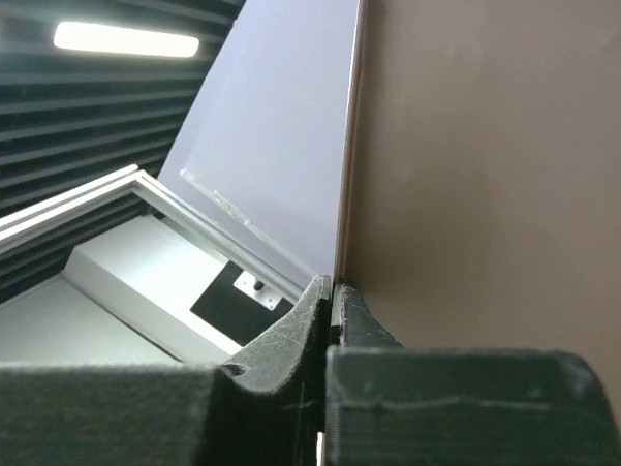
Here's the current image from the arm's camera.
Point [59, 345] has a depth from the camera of 10.0 ft.
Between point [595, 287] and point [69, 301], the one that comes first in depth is point [595, 287].
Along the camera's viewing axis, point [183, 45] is 9.8 ft out.
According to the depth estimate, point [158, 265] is 11.3 ft from the camera.
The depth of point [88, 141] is 9.9 ft.
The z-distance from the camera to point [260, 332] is 3.4 ft.
